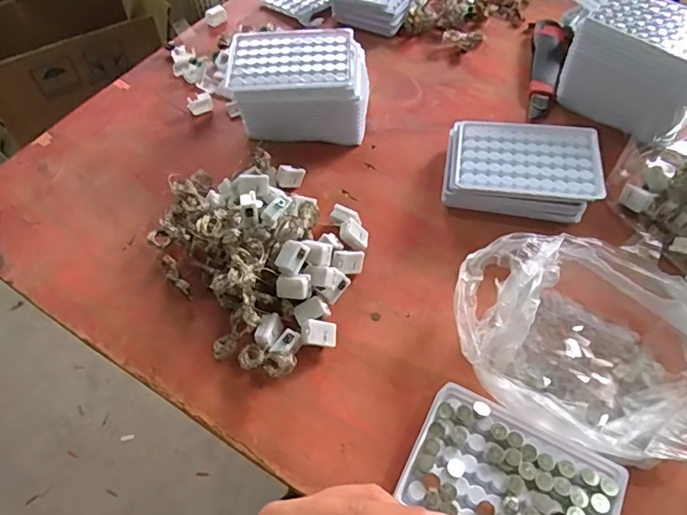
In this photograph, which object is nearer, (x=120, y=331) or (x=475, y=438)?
(x=475, y=438)

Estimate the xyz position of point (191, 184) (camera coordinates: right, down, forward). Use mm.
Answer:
(-150, -71, 499)

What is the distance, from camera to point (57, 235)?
49.1 cm

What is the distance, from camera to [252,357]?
397mm

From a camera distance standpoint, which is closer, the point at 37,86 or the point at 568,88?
the point at 568,88

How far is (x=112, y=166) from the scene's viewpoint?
54.1 cm

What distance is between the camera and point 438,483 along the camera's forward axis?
0.33 meters

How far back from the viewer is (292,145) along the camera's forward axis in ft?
1.78

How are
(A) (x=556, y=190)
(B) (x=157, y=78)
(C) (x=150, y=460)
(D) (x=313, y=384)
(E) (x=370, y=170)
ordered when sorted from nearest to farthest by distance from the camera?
1. (D) (x=313, y=384)
2. (A) (x=556, y=190)
3. (E) (x=370, y=170)
4. (B) (x=157, y=78)
5. (C) (x=150, y=460)

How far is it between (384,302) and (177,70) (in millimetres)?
410

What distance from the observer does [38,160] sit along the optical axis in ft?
1.79

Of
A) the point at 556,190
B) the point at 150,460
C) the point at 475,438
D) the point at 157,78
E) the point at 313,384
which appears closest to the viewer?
the point at 475,438

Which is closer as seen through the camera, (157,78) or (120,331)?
(120,331)

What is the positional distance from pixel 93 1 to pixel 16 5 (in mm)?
172

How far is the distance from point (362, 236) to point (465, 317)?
4.97 inches

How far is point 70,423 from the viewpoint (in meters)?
0.91

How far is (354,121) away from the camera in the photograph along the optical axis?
0.53 m

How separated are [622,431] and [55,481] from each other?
0.88 m

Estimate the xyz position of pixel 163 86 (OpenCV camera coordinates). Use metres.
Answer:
(-0.221, -0.209, 0.620)

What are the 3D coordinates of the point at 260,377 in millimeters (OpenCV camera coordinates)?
(-66, 95, 401)

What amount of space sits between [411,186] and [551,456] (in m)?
0.28

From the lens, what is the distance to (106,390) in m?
0.94
